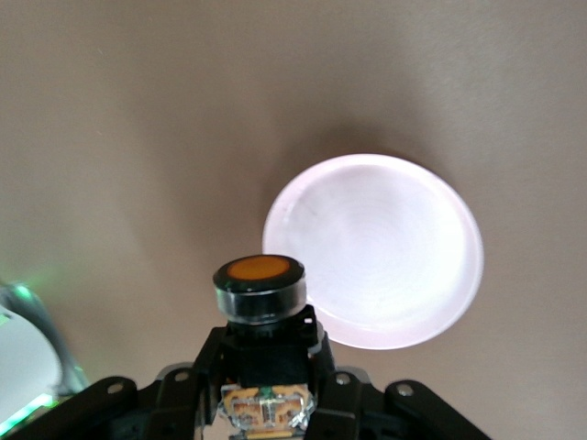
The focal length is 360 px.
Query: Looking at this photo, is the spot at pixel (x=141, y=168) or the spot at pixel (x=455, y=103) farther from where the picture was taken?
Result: the spot at pixel (x=141, y=168)
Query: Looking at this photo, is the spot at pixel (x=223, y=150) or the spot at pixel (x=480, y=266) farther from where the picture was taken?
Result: the spot at pixel (x=223, y=150)
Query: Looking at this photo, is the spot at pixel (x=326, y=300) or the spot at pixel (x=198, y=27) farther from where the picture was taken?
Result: the spot at pixel (x=326, y=300)
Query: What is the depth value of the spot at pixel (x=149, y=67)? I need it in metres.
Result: approx. 0.321 meters
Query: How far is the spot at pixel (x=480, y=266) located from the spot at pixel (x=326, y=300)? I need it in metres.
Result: approx. 0.139 meters
